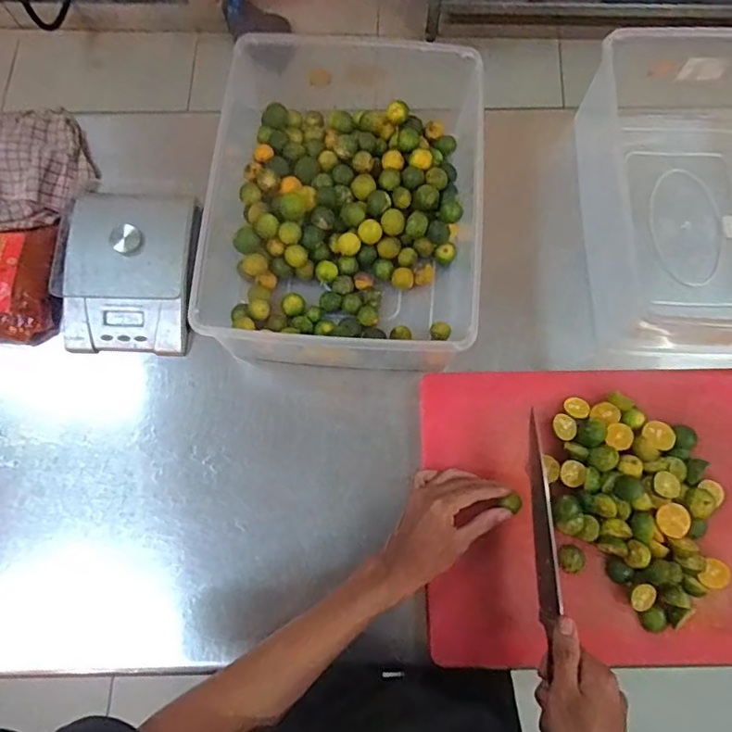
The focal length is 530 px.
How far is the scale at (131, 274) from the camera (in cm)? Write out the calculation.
Opposite edges: (131, 195), (131, 351)
Actual span ≈ 18.5 cm
Apparent span = 351 - 195 = 156 px
Depth = focal length × actual span / apparent span = 530 × 18.5 / 156 = 62.9 cm
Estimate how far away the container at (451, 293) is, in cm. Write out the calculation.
Opposite edges: (335, 36), (335, 367)
Actual span ≈ 38.4 cm
Apparent span = 367 - 36 = 331 px
Depth = focal length × actual span / apparent span = 530 × 38.4 / 331 = 61.5 cm
